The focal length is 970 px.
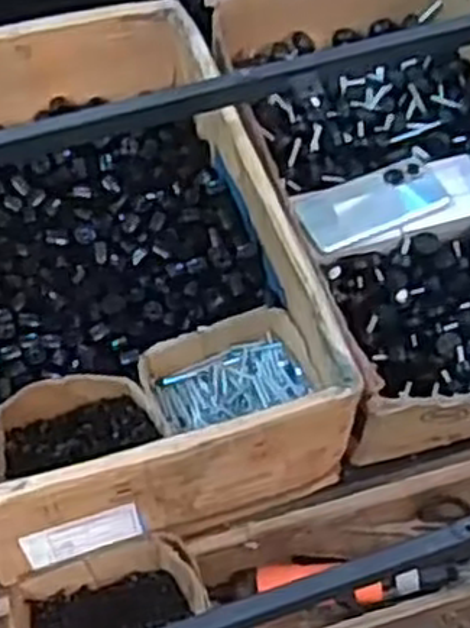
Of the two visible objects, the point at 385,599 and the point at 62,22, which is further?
the point at 62,22

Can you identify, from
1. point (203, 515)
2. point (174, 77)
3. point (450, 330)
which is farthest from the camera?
point (174, 77)

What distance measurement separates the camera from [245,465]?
2.709ft

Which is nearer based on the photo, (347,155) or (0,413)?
(0,413)

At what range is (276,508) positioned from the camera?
93.5 centimetres

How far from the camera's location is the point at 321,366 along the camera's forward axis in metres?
0.893

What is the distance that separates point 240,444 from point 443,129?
539 millimetres

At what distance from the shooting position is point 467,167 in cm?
107.7

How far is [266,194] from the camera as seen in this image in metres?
0.918

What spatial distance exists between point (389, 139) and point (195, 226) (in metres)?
0.272

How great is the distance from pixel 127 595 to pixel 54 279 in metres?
0.337

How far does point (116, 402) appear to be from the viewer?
938mm

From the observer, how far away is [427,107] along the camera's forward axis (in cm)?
117.1

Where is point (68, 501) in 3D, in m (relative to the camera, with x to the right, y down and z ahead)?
(-0.133, 0.150, 0.772)

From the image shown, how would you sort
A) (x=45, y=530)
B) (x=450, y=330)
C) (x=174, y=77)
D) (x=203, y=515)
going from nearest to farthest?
(x=45, y=530)
(x=203, y=515)
(x=450, y=330)
(x=174, y=77)

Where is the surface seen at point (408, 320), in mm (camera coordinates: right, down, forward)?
(180, 7, 1009)

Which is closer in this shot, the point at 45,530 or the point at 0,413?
the point at 45,530

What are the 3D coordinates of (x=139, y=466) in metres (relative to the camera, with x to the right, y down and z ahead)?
(-0.076, 0.121, 0.768)

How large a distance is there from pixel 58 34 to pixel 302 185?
12.33 inches

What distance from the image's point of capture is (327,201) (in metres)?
1.028

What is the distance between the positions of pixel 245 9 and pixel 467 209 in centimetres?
35.5

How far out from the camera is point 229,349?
0.982 m

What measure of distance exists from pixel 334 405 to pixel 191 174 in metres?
0.380
